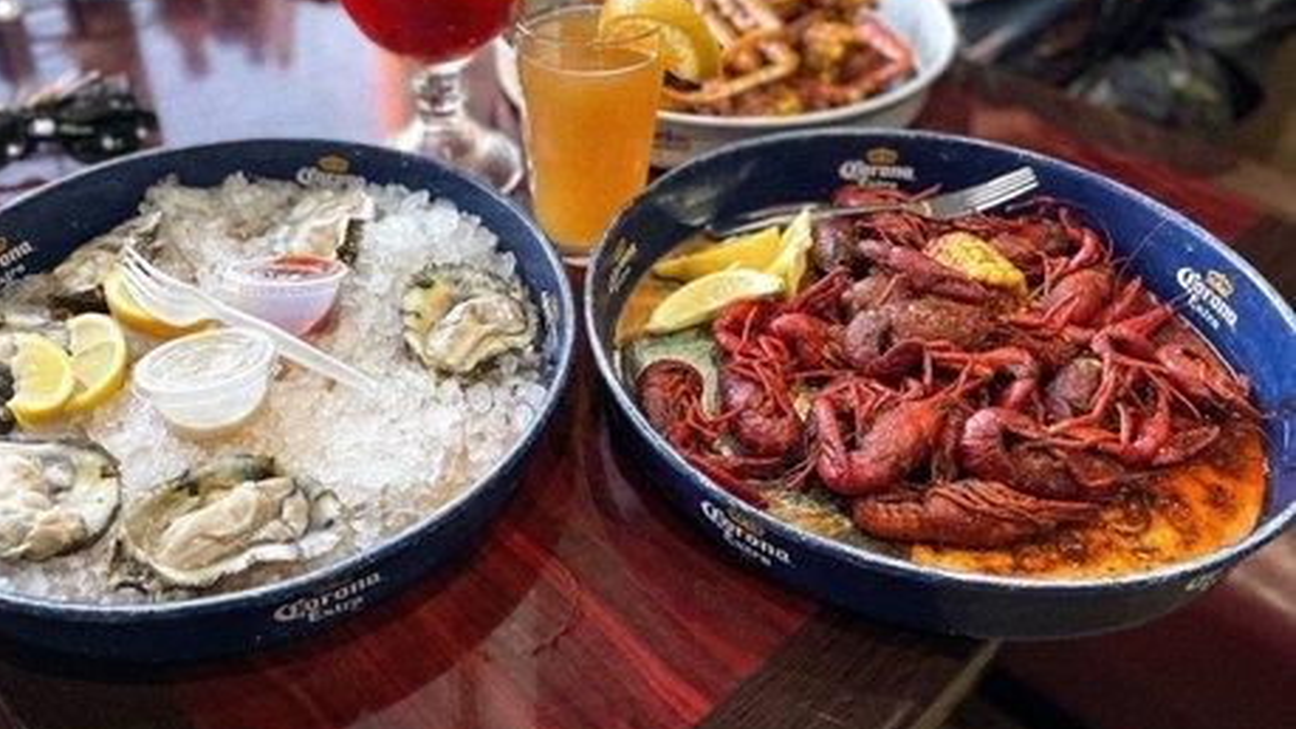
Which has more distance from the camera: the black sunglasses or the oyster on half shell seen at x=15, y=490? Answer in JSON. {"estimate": "black sunglasses"}
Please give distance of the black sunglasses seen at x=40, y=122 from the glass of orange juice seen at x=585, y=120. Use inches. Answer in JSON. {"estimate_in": 14.0}
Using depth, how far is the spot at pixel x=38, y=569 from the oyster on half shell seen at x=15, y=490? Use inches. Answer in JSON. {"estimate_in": 1.5}
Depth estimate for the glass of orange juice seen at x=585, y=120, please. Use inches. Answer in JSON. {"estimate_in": 33.0}
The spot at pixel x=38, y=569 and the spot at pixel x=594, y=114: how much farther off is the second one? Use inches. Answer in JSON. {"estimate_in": 6.1}
